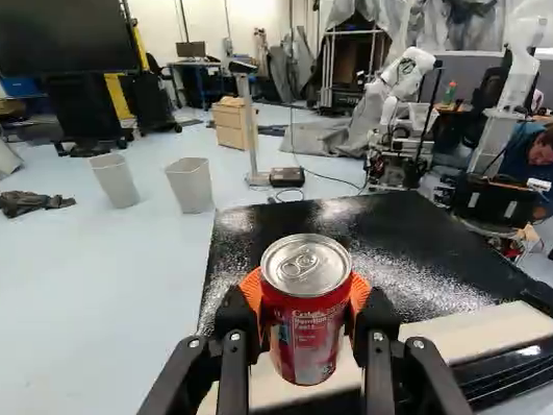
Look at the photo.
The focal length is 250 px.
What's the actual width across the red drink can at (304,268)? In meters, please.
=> The red drink can at (304,268): about 0.05 meters.
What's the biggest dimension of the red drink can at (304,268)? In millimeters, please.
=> 117 millimeters or so.
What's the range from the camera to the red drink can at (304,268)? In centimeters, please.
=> The red drink can at (304,268) sits about 16 centimeters away.
